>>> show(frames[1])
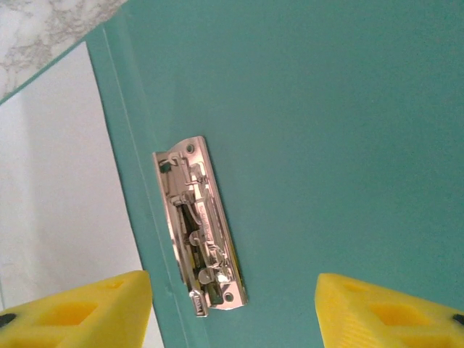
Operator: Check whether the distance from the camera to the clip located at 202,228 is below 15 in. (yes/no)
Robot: yes
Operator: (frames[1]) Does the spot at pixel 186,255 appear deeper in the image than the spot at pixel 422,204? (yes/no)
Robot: yes
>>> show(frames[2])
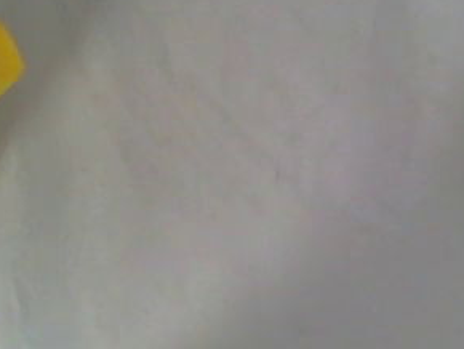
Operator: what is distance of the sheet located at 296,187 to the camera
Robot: 6.2 in
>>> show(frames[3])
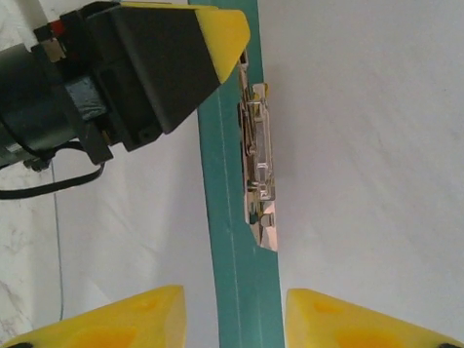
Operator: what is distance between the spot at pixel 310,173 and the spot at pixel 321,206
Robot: 0.8 in
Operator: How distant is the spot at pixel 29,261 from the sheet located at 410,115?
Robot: 17.5 in
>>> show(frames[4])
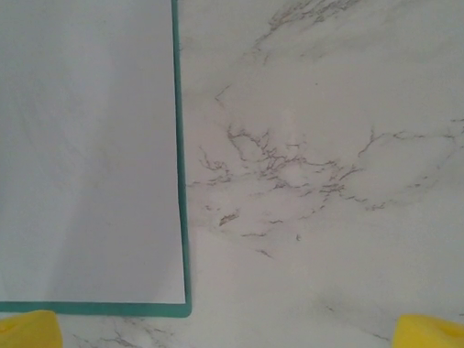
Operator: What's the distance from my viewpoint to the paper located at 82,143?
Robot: 11.9 in
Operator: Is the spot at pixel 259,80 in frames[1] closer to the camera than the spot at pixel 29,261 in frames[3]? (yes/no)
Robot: yes
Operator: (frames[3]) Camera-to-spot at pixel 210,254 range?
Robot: 11.4 in
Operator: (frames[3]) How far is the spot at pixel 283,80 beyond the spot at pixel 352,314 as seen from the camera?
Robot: 6.4 in
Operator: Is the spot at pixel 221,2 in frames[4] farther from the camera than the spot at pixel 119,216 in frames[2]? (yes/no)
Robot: yes
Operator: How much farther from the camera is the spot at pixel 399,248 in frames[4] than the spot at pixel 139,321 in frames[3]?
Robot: 5.0 in
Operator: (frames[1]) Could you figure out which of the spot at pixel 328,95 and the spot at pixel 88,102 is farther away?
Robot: the spot at pixel 88,102
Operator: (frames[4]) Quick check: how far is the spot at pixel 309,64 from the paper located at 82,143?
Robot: 7.5 in
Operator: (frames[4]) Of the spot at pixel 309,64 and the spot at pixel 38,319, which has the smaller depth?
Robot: the spot at pixel 38,319
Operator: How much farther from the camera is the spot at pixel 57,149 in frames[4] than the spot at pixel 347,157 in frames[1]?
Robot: 7.1 in
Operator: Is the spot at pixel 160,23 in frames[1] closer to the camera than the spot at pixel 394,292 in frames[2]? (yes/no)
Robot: no
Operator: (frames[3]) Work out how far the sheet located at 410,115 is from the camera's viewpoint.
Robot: 7.8 in
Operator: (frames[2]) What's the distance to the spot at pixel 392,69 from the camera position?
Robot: 5.6 in
